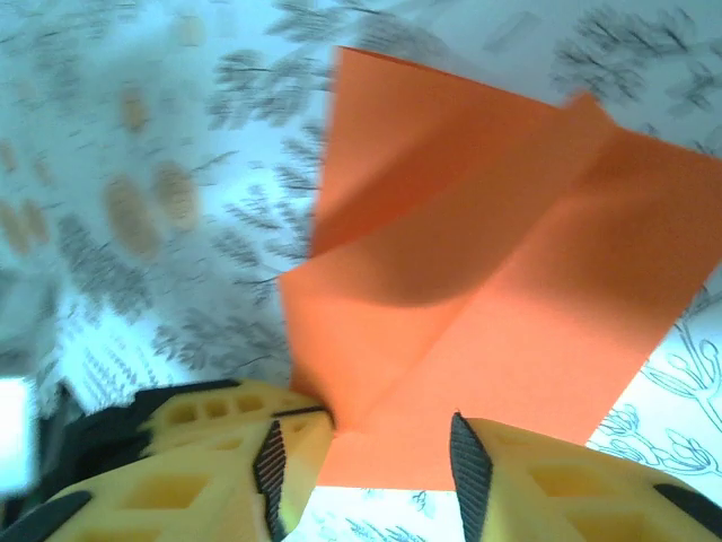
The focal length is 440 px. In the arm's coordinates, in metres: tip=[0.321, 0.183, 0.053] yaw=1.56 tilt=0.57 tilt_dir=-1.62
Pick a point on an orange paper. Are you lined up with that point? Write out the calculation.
Orange paper: pixel (512, 245)
Spot straight below the gripper: (454, 335)
Offset right in the picture: about 0.014 m
Offset up in the picture: about 0.031 m
Picture right, in the arm's axes = (cos(yaw), sin(yaw)) = (cos(1.56), sin(1.56)) = (0.011, 1.000)
Picture up, in the arm's axes = (-sin(yaw), cos(yaw)) = (-1.000, 0.011)
Move = offset right * picture right + offset up * picture up = 0.014 * (0.011, 1.000) + 0.031 * (-1.000, 0.011) = (-0.031, 0.014) m
New position = tip + move = (0.321, 0.183) + (-0.031, 0.014) = (0.290, 0.197) m
Distance to move = sqrt((-0.031)^2 + 0.014^2) = 0.034 m
Lined up (within 0.02 m)? 0.034 >= 0.02, so no
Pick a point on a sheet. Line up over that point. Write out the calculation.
Sheet: pixel (133, 98)
Spot straight below the gripper: (454, 335)
Offset right in the picture: about -0.138 m
Offset up in the picture: about 0.065 m
Picture right, in the arm's axes = (cos(yaw), sin(yaw)) = (cos(1.56), sin(1.56)) = (0.011, 1.000)
Picture up, in the arm's axes = (-sin(yaw), cos(yaw)) = (-1.000, 0.011)
Move = offset right * picture right + offset up * picture up = -0.138 * (0.011, 1.000) + 0.065 * (-1.000, 0.011) = (-0.067, -0.137) m
New position = tip + move = (0.321, 0.183) + (-0.067, -0.137) = (0.254, 0.046) m
Distance to move = sqrt((-0.067)^2 + (-0.137)^2) = 0.153 m
Already lined up (within 0.02 m)? 0.153 >= 0.02, so no
